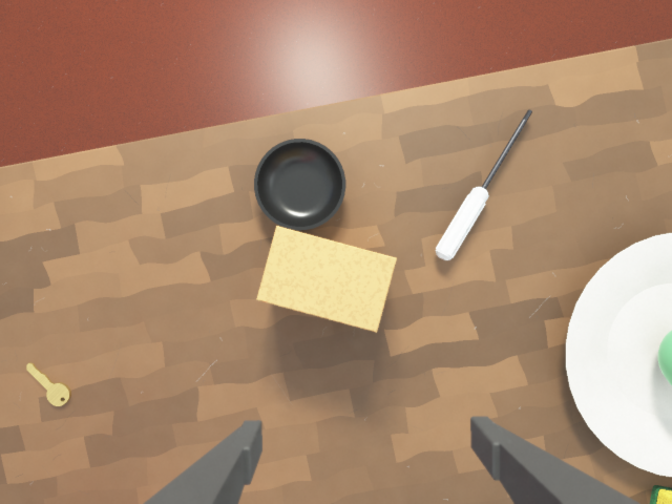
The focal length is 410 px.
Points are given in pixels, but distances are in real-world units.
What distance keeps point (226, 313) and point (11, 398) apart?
20.6cm

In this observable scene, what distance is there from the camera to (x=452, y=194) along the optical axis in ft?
1.195

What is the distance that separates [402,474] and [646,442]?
0.211 metres

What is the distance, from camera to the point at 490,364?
0.363 metres

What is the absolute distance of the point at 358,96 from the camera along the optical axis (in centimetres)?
120.3

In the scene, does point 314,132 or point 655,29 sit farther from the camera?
point 655,29

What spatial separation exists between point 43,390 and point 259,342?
19.8cm

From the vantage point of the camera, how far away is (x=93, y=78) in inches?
47.35

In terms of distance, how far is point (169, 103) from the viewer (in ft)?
3.945

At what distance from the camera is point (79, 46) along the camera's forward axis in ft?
3.948

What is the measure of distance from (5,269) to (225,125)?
0.235 meters

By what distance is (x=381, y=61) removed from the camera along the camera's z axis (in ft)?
3.948

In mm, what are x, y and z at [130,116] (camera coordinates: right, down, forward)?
(-607, -402, 1202)

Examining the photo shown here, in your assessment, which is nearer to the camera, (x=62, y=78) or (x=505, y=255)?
(x=505, y=255)

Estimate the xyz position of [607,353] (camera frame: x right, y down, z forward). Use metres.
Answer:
(0.240, 0.090, 0.359)

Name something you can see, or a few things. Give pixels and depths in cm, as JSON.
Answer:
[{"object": "screwdriver", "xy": [473, 206], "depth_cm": 34.9}, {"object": "bowl", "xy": [299, 184], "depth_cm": 36.0}, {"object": "key", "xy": [51, 387], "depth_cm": 36.0}, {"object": "box", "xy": [327, 278], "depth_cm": 29.5}]

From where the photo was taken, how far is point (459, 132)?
365mm
